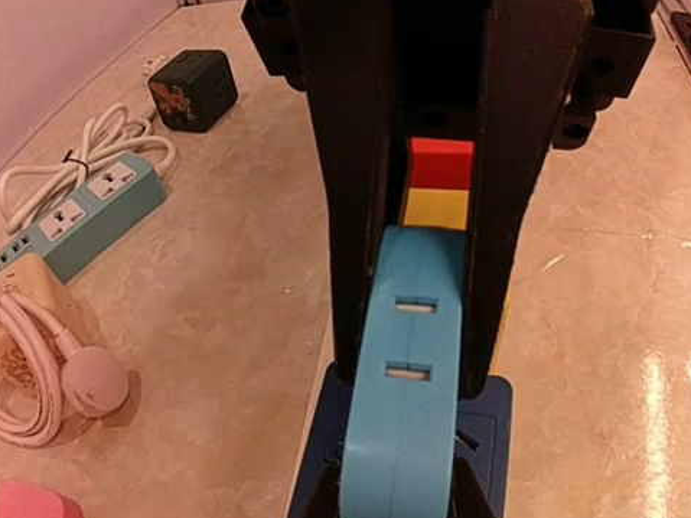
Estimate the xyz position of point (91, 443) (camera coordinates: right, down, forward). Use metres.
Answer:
(-0.143, 0.104, 0.251)

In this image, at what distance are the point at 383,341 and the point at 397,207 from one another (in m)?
0.03

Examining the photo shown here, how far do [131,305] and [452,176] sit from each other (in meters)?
0.22

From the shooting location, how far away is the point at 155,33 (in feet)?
2.16

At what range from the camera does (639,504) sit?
0.18m

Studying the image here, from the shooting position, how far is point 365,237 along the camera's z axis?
0.293 ft

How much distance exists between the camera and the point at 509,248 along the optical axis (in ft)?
0.28

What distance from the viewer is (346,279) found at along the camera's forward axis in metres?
0.09

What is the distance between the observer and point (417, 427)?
0.07 meters

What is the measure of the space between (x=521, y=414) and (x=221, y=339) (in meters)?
0.17

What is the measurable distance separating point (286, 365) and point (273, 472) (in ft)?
0.20

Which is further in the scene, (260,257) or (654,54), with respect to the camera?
(654,54)

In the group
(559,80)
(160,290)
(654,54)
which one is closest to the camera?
(559,80)

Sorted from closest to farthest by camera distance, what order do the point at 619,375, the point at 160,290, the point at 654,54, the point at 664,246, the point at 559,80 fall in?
the point at 559,80 < the point at 619,375 < the point at 664,246 < the point at 160,290 < the point at 654,54

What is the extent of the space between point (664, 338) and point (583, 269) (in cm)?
6.4

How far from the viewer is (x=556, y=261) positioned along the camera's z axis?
0.932 feet

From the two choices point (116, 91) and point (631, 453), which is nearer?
point (631, 453)

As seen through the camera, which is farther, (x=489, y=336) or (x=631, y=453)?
(x=631, y=453)

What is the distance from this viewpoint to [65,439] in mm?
254

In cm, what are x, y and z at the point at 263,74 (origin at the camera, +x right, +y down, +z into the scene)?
(-8.7, -18.9, 49.8)

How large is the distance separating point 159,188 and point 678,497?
38.6 cm

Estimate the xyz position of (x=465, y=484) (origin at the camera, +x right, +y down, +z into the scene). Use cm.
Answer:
(2.0, 3.9, 8.1)

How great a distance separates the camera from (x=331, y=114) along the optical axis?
0.292ft
